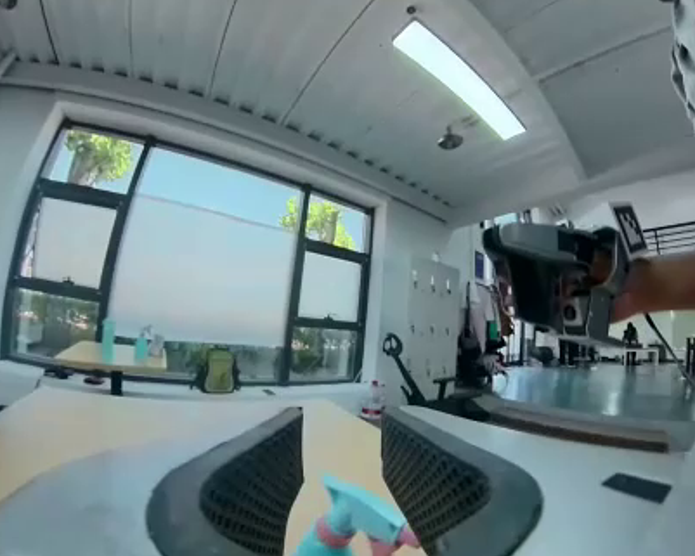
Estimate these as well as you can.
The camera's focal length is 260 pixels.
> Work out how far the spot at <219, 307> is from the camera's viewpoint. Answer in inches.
94.1 in
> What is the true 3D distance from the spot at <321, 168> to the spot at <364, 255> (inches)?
46.9 in
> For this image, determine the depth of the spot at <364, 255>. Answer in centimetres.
331.6 cm
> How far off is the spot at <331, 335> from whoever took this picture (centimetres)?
300.7 cm
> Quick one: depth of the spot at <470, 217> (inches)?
138.7 in
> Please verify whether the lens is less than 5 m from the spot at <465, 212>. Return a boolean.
True
